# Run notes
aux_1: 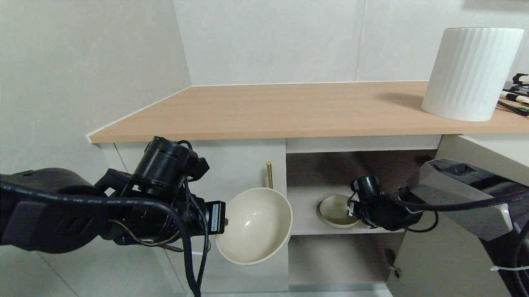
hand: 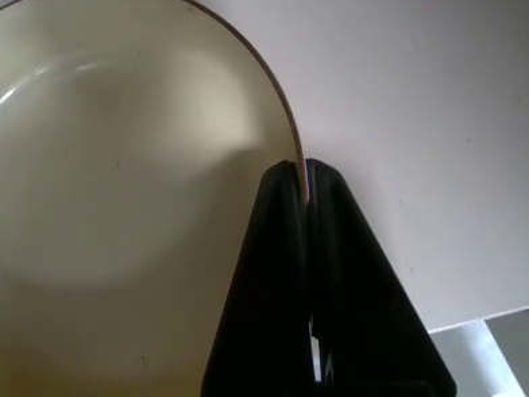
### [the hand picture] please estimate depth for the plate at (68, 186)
198 millimeters

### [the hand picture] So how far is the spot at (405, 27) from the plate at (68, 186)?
159 millimeters

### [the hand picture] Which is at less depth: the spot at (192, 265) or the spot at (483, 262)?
the spot at (483, 262)

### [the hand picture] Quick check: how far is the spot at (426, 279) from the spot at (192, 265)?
93 millimeters

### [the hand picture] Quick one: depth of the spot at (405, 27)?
176 millimeters

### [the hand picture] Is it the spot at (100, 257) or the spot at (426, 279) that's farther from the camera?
the spot at (100, 257)

